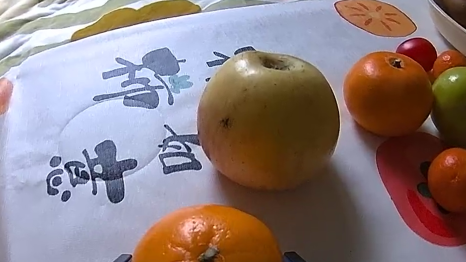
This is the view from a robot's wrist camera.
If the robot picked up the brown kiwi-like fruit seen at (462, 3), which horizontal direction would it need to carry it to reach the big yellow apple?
left
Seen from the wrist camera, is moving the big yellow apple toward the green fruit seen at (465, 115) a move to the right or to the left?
right
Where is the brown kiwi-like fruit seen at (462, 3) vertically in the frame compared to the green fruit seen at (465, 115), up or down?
up
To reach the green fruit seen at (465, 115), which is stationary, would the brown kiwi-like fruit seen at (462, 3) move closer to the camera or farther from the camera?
closer
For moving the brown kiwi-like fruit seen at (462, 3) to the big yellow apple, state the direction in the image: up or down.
down
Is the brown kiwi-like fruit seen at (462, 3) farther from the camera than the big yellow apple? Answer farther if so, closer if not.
farther
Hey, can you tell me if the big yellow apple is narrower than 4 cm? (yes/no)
no
